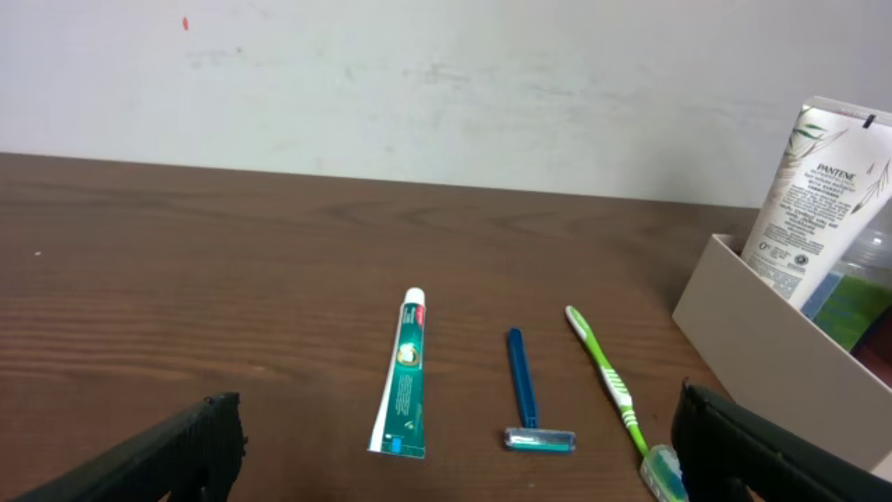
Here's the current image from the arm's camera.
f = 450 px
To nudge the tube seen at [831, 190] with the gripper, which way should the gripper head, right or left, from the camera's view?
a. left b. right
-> b
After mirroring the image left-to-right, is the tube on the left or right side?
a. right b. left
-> b
